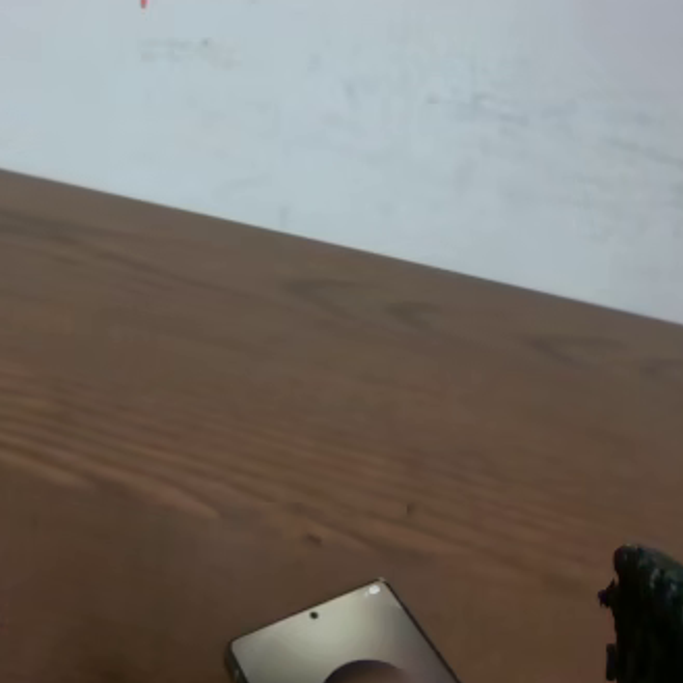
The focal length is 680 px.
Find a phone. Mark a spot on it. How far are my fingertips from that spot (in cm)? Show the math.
Where the fingertips would meet: pixel (305, 584), depth ≈ 9.5 cm
Phone: pixel (345, 663), depth ≈ 25.6 cm
Ahead = object depth − fingertip depth = 25.6 − 9.5 = 16.1 cm
Right of the fingertips ≈ 1.4 cm
Down from the fingertips ≈ 8.7 cm
Straight-line distance = √(ahead² + right² + down²) = √(16.1² + 1.4² + 8.7²) = 18.4 cm
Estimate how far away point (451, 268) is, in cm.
62.0
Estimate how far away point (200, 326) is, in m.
0.454
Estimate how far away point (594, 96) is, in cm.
53.4
